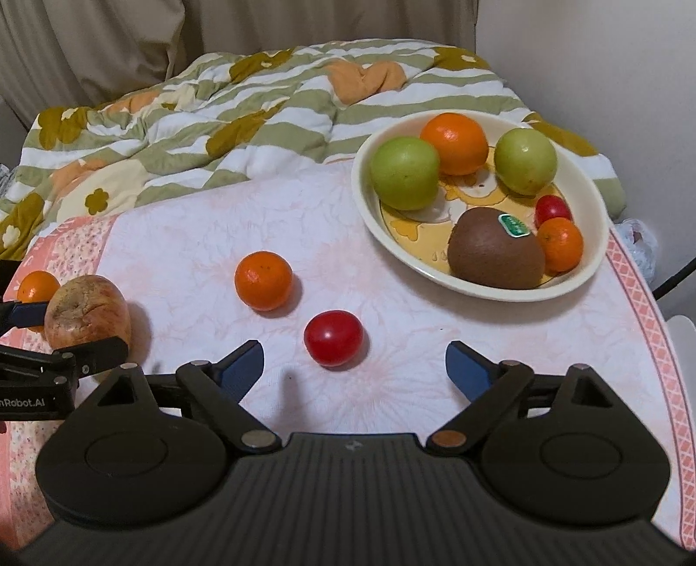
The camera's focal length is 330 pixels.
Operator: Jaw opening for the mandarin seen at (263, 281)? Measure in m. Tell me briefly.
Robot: The mandarin seen at (263, 281) has a width of 0.038 meters.
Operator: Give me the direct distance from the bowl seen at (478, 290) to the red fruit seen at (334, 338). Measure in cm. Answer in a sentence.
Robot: In the real scene, the bowl seen at (478, 290) and the red fruit seen at (334, 338) are separated by 8.1 centimeters, point to point.
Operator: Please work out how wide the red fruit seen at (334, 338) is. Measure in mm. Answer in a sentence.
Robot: The width of the red fruit seen at (334, 338) is 33 millimeters.
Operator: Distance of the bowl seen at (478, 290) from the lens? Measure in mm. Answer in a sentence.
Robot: The z-distance from the camera to the bowl seen at (478, 290) is 164 millimeters.
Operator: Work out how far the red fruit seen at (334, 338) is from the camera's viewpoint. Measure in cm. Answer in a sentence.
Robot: The depth of the red fruit seen at (334, 338) is 17.0 centimeters.
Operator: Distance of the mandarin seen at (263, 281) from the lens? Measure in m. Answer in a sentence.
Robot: Along the camera's viewing axis, the mandarin seen at (263, 281) is 0.188 meters out.
